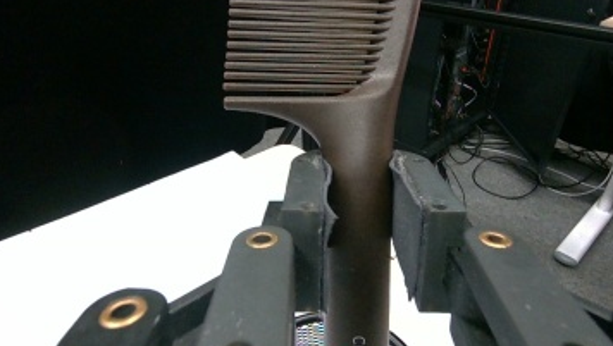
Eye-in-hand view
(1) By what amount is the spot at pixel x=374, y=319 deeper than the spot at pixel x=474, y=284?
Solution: 45 mm farther.
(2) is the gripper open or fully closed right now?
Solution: it's partly open, with its jaws closed around the handle of a comb.
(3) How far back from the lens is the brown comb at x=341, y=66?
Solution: 96 mm or so.
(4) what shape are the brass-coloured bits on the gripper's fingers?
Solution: they're round, like little rings.
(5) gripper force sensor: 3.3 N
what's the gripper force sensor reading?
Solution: it's reading 3.3 N.
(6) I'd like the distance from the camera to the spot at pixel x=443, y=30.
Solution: Depth: 1436 mm.
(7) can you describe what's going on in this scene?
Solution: a robot gripper is holding a dark brown comb upright by its handle, over a white surface. behind it there's a dark background, with a grey carpeted floor and some loose cables on the right.
